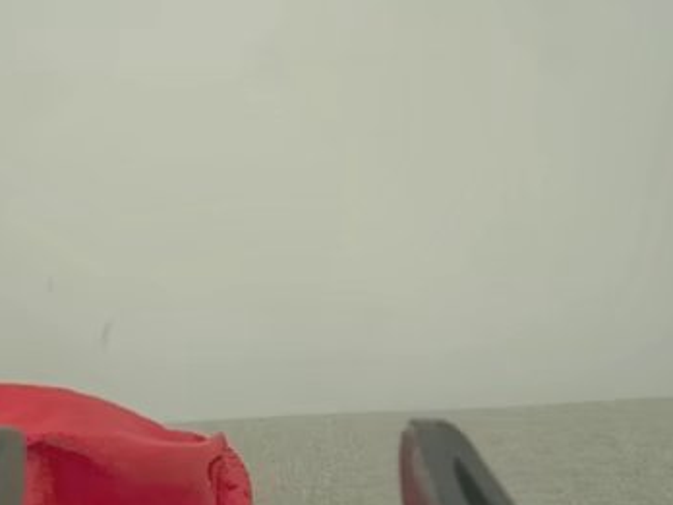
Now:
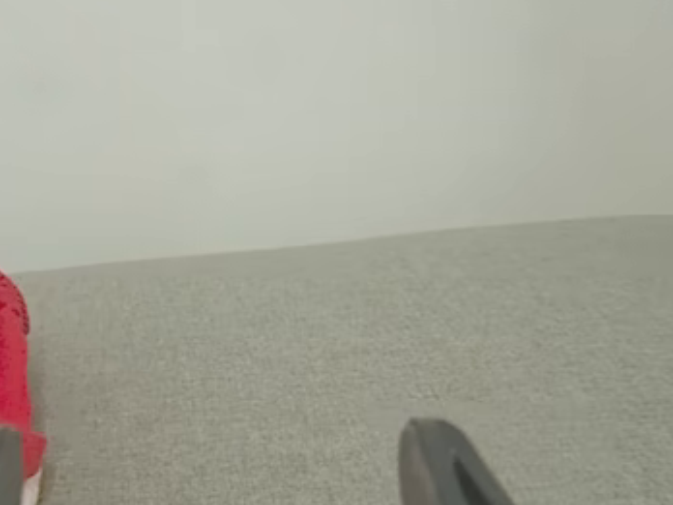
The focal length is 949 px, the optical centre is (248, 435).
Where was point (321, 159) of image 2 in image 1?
[503, 316]
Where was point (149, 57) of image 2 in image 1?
[341, 214]
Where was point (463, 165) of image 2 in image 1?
[648, 328]
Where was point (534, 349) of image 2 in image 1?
out of view
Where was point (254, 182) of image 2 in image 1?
[433, 336]
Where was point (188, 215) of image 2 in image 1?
[365, 364]
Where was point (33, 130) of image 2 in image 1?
[223, 278]
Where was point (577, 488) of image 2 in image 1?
out of view
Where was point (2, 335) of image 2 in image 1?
out of view
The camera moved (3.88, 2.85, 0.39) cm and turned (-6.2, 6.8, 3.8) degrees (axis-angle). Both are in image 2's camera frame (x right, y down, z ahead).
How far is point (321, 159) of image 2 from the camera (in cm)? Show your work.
In image 1: (503, 316)
Lens distortion: small
Corrected for the turn = (503, 316) rotated by (6.2, -6.8, -3.8) degrees = (378, 201)
Disparity in x = 378 - 321 = 57 px
Pixels from centre = 378 - 248 = 130 px
Depth = (focal length · move right - pixels from centre · move ahead) / disparity = (949 · 3.88 - 130 · 0.39) / 57 = (3682.12 - 50.7) / 57 = 3631.42 / 57 = 63.7 cm
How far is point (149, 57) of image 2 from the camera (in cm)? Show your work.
In image 1: (341, 214)
Lens distortion: small
Corrected for the turn = (341, 214) rotated by (6.2, -6.8, -3.8) degrees = (210, 101)
Disparity in x = 210 - 149 = 61 px
Pixels from centre = 210 - 248 = -38 px
Depth = (focal length · move right - pixels from centre · move ahead) / disparity = (949 · 3.88 - (-38) · 0.39) / 61 = (3682.12 - (-14.82)) / 61 = 3696.94 / 61 = 60.6 cm
